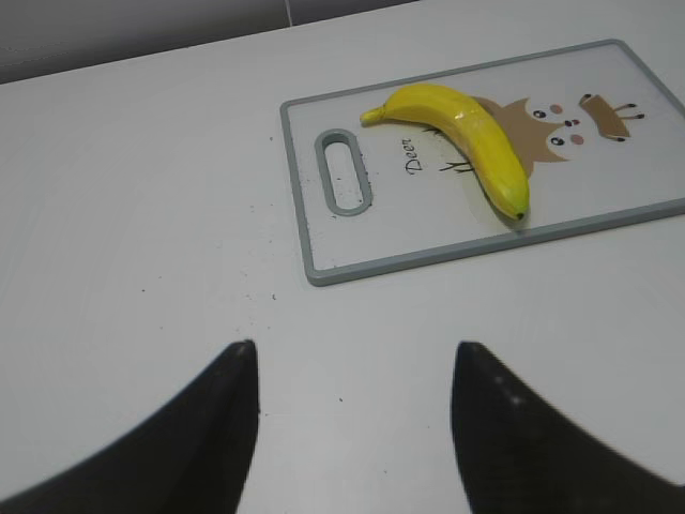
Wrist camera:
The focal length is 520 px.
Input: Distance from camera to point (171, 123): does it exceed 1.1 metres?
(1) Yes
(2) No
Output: (2)
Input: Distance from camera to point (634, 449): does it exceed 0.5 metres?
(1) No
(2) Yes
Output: (1)
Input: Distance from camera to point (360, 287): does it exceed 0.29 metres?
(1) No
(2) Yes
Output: (2)
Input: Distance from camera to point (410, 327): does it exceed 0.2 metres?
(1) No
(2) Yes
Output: (2)
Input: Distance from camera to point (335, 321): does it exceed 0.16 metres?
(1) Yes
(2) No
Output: (1)
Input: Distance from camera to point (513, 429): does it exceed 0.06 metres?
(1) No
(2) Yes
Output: (2)
